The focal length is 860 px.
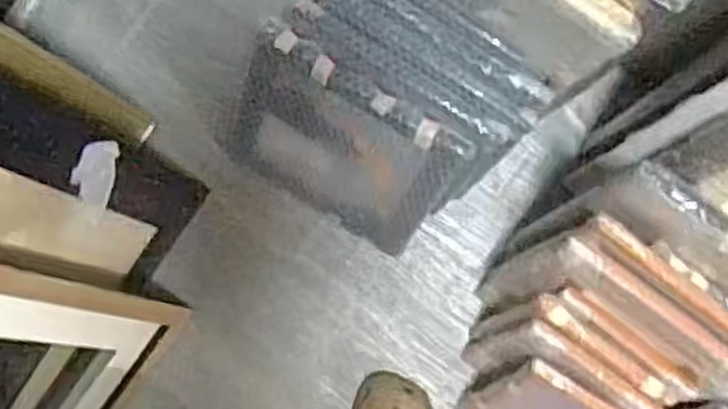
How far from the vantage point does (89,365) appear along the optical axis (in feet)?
3.429

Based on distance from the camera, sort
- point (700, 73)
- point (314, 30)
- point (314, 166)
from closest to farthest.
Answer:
point (700, 73) < point (314, 30) < point (314, 166)

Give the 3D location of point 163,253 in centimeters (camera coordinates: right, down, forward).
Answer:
(-25.0, 6.1, 106.8)

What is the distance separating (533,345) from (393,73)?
0.317m

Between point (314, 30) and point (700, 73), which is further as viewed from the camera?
point (314, 30)

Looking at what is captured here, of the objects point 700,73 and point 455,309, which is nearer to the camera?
point 700,73

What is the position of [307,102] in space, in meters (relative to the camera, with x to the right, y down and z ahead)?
(-0.062, -0.112, 0.936)

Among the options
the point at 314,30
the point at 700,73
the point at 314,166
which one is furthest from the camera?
the point at 314,166

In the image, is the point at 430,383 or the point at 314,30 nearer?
the point at 314,30

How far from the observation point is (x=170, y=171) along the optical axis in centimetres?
104.3

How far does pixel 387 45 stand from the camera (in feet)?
2.880

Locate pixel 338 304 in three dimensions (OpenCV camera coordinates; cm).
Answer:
(-3.3, 12.9, 110.6)

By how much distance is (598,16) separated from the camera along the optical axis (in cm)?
74.4

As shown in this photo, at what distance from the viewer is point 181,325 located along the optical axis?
1085 millimetres

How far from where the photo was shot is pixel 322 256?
3.612 ft

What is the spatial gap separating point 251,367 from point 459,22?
520 mm

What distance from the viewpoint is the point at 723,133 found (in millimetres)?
742

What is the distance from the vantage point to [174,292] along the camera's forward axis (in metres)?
1.074

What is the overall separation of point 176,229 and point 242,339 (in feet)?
0.537

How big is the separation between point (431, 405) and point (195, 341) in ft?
1.016

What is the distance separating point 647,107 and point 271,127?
0.419m

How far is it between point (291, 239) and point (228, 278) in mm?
95

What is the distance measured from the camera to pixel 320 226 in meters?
1.096
